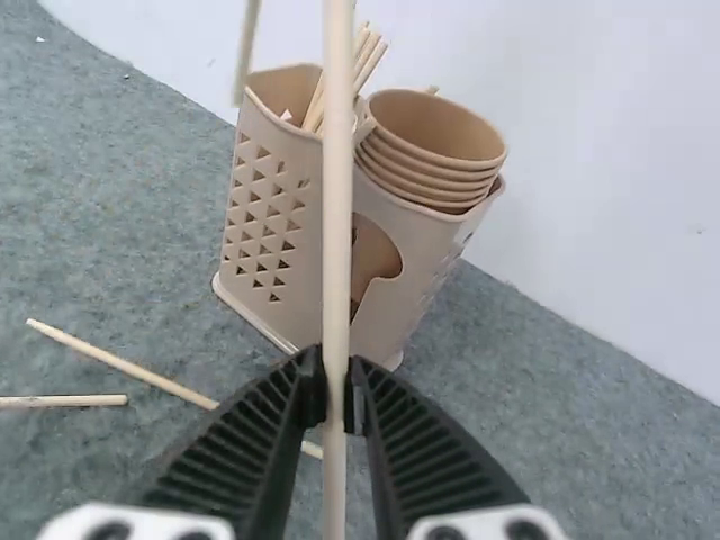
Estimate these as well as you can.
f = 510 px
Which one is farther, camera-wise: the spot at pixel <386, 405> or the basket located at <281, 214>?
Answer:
The basket located at <281, 214>.
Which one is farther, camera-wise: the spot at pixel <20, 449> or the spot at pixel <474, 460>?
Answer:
The spot at pixel <20, 449>.
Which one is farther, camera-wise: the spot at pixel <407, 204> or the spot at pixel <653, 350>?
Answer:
The spot at pixel <653, 350>.
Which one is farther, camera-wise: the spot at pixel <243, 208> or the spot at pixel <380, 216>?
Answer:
The spot at pixel <243, 208>.
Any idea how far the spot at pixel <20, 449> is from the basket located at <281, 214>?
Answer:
17.8 centimeters.
